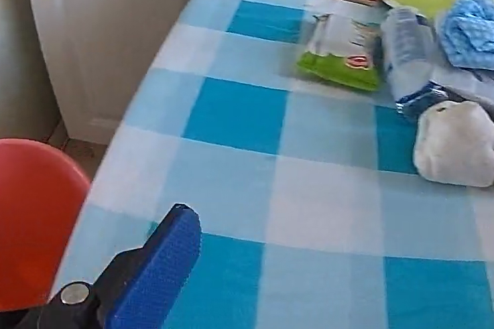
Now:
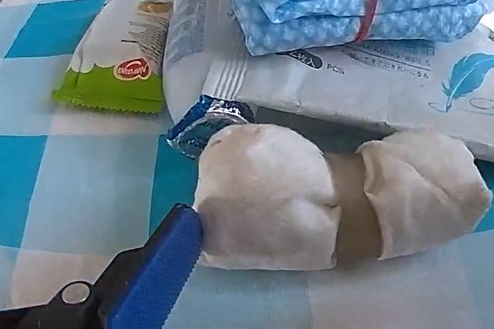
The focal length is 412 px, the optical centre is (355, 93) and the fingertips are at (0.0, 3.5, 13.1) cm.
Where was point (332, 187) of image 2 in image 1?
out of view
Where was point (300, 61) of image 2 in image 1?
[473, 75]
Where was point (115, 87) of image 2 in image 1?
[344, 70]
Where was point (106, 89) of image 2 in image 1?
[338, 70]
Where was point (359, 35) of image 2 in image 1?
out of view
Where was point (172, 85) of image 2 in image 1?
[400, 75]
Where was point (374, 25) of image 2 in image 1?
out of view
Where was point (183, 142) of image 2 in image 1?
[407, 107]
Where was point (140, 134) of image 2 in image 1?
[360, 102]
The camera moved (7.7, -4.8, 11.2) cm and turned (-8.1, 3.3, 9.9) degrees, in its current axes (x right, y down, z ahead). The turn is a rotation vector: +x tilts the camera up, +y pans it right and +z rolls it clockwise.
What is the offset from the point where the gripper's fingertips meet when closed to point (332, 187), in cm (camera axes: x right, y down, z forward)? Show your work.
Same point in image 1: out of view, so can't triangulate
Depth by eye ≈ 11.8 cm
Right of the camera = (x − centre x) × depth / focal length = (332 − 355) × 11.8 / 412 = -0.7 cm
Down from the camera = (y − centre y) × depth / focal length = (187 − 93) × 11.8 / 412 = 2.7 cm
From the fingertips = (right, down, depth) − fingertips = (-0.7, 2.7, 11.8) − (0.0, 3.5, 13.1) = (-0.7, -0.8, -1.3) cm
Between the fingers? maybe
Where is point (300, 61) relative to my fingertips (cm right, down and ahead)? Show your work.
Same point in image 1: (473, 75)
Lens distortion: small
Corrected for the turn = (473, 75) rotated by (8.1, -3.3, -9.9) degrees = (440, -1)
Shift in x = 440 − 300 = 140 px
Pixels from centre = 440 − 355 = 85 px
Depth = (focal length × move right − pixels from centre × move ahead) / shift = (412 × 7.7 − 85 × 11.2) / 140 = (3172.4 − 952) / 140 = 2220.4 / 140 = 15.9 cm
Right of the camera = (x − centre x) × depth / focal length = (300 − 355) × 15.9 / 412 = -2.1 cm
Down from the camera = (y − centre y) × depth / focal length = (61 − 93) × 15.9 / 412 = -1.2 cm
From the fingertips = (right, down, depth) − fingertips = (-2.1, -1.2, 15.9) − (0.0, 3.5, 13.1) = (-2.1, -4.7, 2.8) cm
Between the fingers? no
